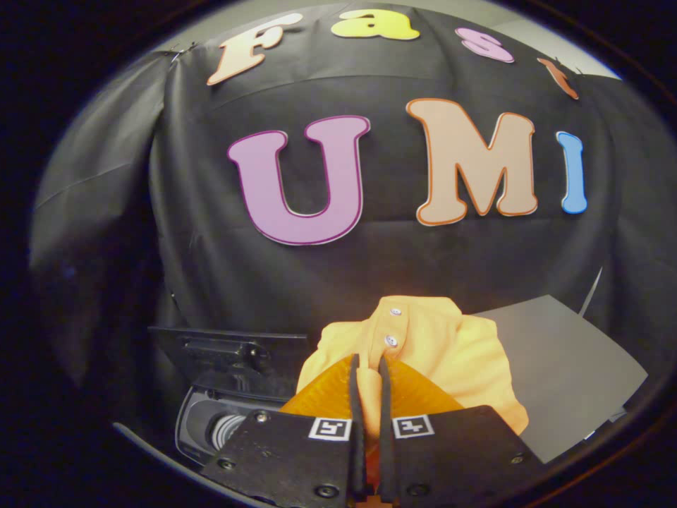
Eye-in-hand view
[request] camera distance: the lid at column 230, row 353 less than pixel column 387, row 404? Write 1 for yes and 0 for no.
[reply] 0
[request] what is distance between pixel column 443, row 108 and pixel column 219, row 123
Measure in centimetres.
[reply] 49.9
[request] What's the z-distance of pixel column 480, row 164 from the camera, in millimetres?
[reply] 379
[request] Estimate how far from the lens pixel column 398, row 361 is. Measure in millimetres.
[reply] 121
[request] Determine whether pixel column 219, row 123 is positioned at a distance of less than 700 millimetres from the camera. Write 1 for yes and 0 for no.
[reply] 1
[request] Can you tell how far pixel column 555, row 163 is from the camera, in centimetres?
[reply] 33.6
